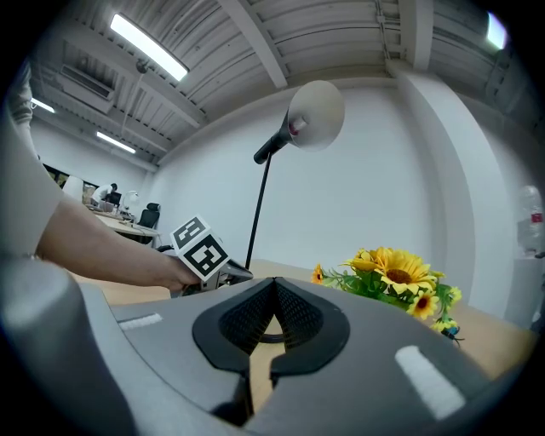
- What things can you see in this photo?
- There is a lamp, a bunch of yellow flowers, a person's arm, a black-and-white marker cube, a gripper, and an office area in the background.
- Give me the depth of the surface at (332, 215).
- 80.5 cm.
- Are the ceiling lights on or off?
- The ceiling lights are on.
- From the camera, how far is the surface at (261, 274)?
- 52.9 cm.
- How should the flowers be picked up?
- Gently, without crushing the petals.
